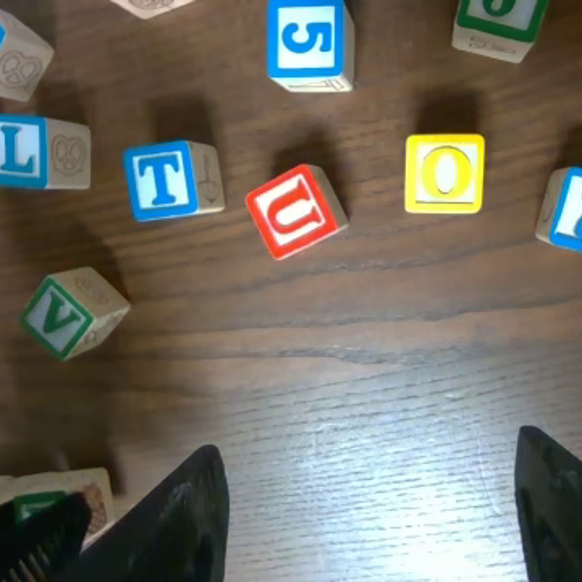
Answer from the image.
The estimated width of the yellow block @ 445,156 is 0.029 m.
